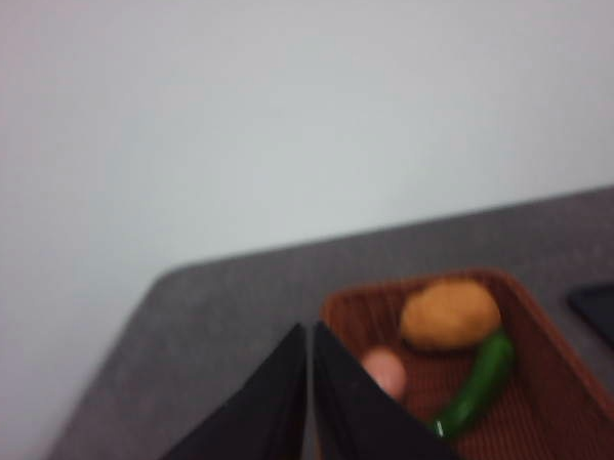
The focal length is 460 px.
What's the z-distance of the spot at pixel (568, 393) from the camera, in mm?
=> 336 millimetres
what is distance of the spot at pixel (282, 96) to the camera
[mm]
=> 690 millimetres
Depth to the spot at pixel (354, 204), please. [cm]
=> 75.9 centimetres
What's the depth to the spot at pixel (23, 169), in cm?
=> 71.1 centimetres
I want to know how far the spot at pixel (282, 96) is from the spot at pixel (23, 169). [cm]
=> 40.8 centimetres
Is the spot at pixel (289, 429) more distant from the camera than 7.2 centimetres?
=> yes
